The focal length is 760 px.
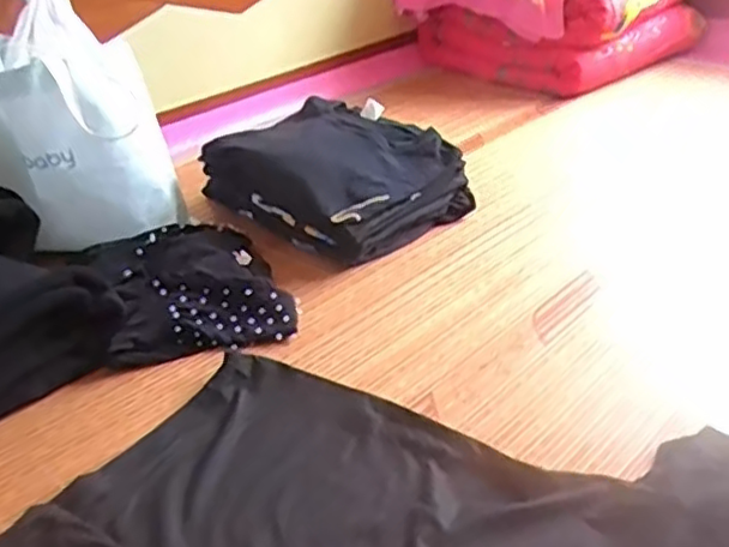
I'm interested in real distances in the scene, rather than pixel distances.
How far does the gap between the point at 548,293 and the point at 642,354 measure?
0.483 ft

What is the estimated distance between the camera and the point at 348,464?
2.292ft

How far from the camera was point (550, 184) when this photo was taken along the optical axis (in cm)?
123.7

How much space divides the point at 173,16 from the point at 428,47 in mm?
708

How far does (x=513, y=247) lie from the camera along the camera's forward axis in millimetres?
1054

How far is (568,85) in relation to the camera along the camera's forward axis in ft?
5.201

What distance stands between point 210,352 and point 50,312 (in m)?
0.176

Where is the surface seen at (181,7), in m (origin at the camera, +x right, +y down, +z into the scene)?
(-0.321, -0.466, 1.330)

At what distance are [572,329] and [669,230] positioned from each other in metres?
0.334

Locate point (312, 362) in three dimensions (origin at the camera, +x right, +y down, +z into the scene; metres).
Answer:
(-0.058, 0.100, 0.848)

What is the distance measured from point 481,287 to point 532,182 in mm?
343

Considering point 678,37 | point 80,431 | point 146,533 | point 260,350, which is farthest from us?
point 678,37

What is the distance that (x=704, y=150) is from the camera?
4.410 feet

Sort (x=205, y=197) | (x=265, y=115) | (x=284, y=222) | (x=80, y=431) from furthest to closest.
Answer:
(x=265, y=115) > (x=205, y=197) > (x=284, y=222) > (x=80, y=431)

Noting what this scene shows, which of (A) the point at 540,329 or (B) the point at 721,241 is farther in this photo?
(B) the point at 721,241

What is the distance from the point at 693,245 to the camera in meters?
1.076

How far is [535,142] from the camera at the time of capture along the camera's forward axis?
1.389 metres

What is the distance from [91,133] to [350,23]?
2.982ft

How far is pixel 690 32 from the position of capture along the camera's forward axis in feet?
5.766

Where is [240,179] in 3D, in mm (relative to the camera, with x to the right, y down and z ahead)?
(-179, -136, 1096)

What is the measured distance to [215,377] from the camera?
0.804 metres

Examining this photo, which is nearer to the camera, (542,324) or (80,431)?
(80,431)
